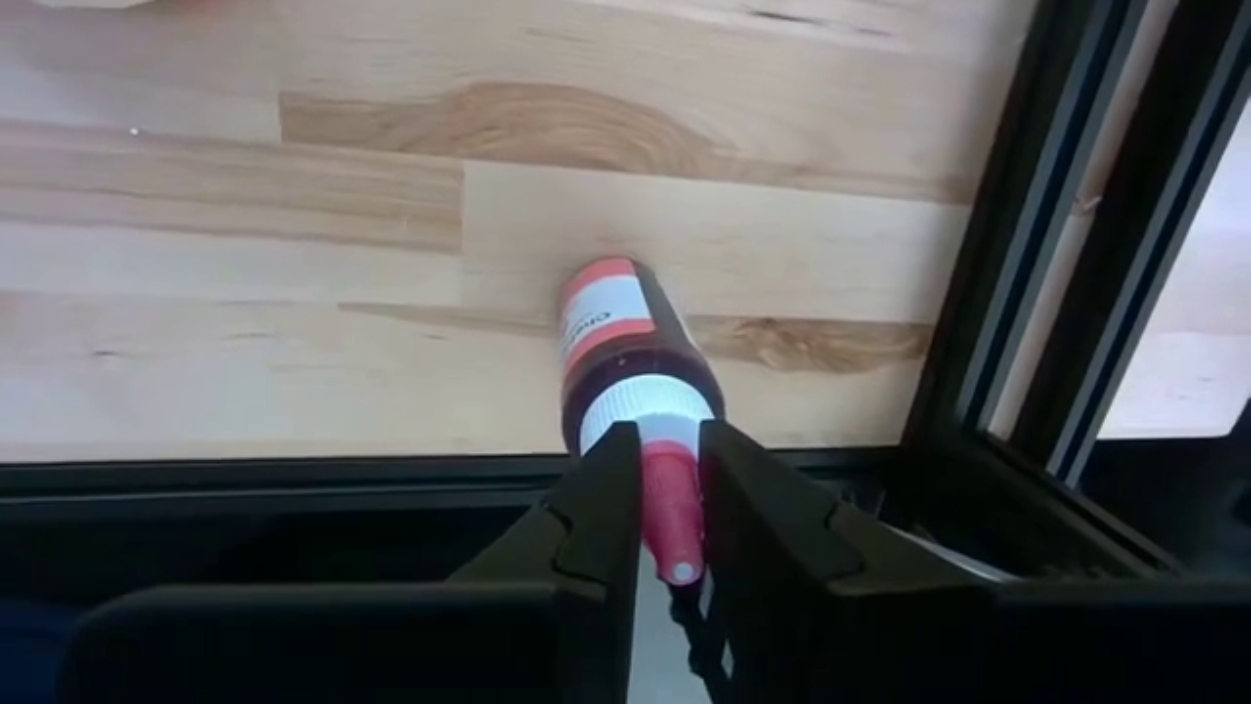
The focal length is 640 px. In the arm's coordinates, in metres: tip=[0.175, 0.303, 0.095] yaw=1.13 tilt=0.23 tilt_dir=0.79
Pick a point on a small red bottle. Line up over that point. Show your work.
Small red bottle: pixel (610, 352)
Going straight down, the gripper lands at: (664, 419)
Gap right in the picture ≈ -0.006 m
Gap up in the picture ≈ 0.006 m
Picture right, in the arm's axes = (cos(yaw), sin(yaw)) = (cos(1.13), sin(1.13)) = (0.427, 0.904)
Picture up, in the arm's axes = (-sin(yaw), cos(yaw)) = (-0.904, 0.427)
Move = gap right · picture right + gap up · picture up = -0.006 · (0.427, 0.904) + 0.006 · (-0.904, 0.427) = (-0.008, -0.003) m
Goal = tip + move = (0.175, 0.303) + (-0.008, -0.003) = (0.167, 0.300) m
Length of the move = √((-0.008)² + (-0.003)²) = 0.009 m
Lined up before moving (within 0.02 m)? 0.009 < 0.02, so yes
